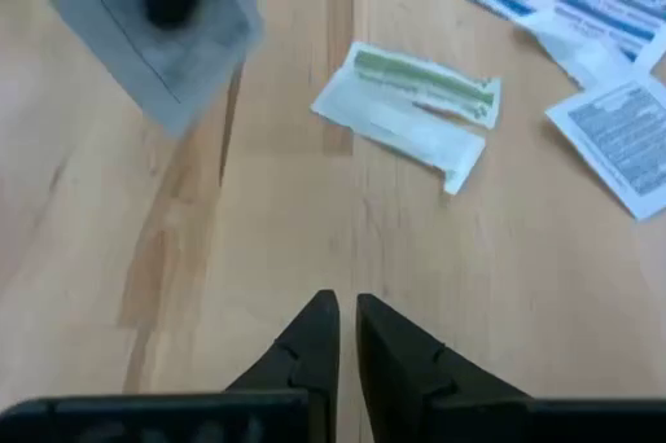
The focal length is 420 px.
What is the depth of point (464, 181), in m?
0.140
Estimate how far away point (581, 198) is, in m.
0.137
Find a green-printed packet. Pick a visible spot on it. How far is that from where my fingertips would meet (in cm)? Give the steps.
Where the fingertips would meet: at (350, 310), depth ~ 11.0 cm
Green-printed packet: at (425, 82), depth ~ 16.0 cm
Ahead = object depth - fingertip depth = 16.0 - 11.0 = 5.0 cm
Right of the fingertips ~ 3.3 cm
Down from the fingertips ~ -7.8 cm
Distance = sqrt(ahead**2 + right**2 + down**2) = sqrt(5.0**2 + 3.3**2 + (-7.8)**2) = 9.8 cm
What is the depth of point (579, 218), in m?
0.134
